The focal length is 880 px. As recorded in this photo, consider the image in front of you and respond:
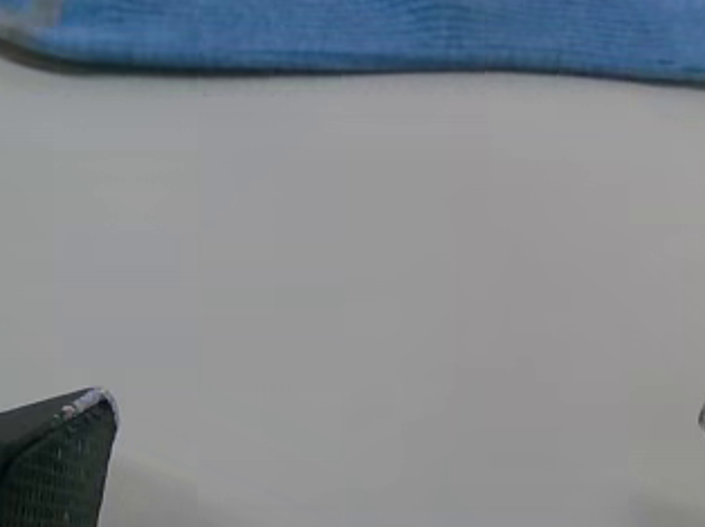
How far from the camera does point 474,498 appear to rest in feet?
0.40

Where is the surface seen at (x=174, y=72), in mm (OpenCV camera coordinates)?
(-39, -41, 192)

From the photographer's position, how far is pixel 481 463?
0.13m

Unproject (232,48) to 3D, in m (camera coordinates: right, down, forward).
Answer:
(-0.026, -0.047, 0.195)

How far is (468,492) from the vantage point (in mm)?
122

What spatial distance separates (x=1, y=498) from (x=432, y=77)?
0.521 ft

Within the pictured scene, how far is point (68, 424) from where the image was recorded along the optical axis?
8.8 centimetres

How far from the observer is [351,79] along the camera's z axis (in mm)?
201

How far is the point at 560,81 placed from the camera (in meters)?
0.21

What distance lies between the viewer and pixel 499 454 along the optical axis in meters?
0.13

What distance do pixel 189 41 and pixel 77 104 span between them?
1.20 inches

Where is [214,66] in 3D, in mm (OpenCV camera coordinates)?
(-30, -42, 193)

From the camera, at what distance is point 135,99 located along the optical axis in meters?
0.18

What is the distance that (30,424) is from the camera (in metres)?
0.08
